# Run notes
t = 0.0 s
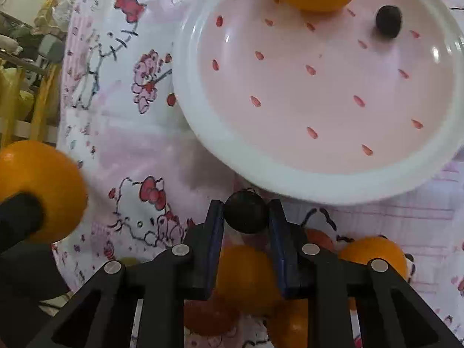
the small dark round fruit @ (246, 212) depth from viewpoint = 11.6 centimetres
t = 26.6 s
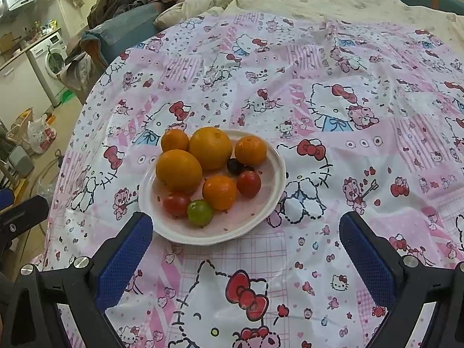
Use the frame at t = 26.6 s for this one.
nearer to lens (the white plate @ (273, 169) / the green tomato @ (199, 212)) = the green tomato
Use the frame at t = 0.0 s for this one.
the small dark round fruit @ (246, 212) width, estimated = 2.6 centimetres
